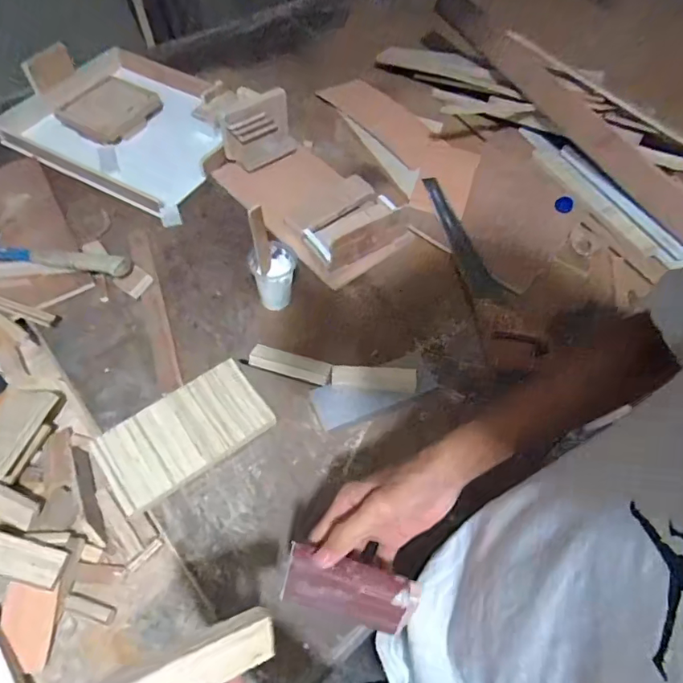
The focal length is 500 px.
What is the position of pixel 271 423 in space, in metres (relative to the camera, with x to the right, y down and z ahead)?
(-0.091, 0.107, 0.654)

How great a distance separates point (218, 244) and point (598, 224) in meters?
0.661

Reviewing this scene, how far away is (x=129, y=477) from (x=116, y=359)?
0.615ft

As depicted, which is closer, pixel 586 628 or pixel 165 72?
pixel 586 628

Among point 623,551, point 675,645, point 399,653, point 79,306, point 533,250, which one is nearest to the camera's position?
point 675,645

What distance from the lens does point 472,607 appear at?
0.377 meters

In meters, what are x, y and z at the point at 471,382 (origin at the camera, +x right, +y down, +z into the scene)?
(0.184, 0.058, 0.706)

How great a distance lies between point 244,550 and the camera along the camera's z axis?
0.584m

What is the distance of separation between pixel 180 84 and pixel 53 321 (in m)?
0.630

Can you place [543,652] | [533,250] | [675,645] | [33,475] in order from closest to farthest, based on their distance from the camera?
1. [675,645]
2. [543,652]
3. [33,475]
4. [533,250]

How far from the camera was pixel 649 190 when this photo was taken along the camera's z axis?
0.900 meters

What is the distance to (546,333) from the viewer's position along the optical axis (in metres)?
0.750

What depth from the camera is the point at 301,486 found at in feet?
2.071

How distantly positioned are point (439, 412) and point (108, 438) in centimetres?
43.6

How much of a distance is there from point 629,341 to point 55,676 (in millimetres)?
845

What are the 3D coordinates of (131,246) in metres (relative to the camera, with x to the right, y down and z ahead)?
(-0.349, -0.158, 0.827)

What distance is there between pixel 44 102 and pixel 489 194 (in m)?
0.910

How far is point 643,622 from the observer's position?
22.7 cm

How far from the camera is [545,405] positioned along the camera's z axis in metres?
0.684

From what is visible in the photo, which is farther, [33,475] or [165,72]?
[165,72]

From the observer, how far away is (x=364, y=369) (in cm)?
67.8

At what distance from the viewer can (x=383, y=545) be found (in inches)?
17.80

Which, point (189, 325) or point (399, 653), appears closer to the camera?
point (399, 653)
